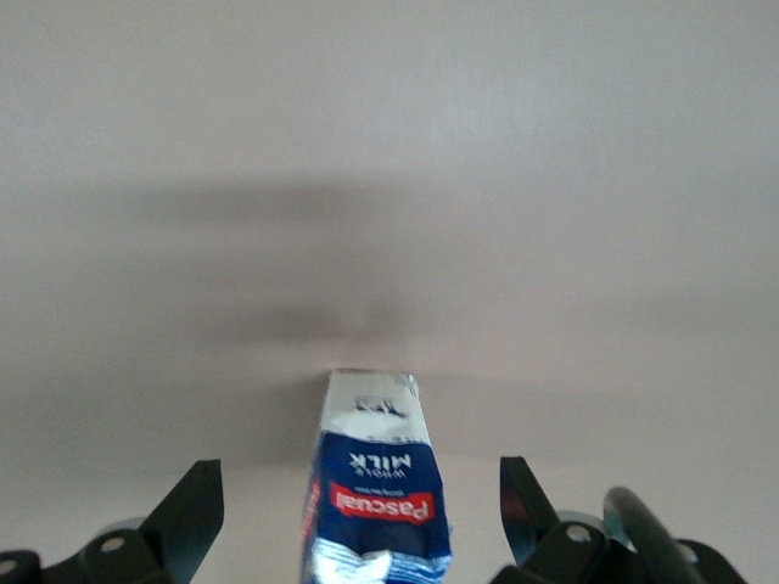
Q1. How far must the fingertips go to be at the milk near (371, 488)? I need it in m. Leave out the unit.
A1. 0.102

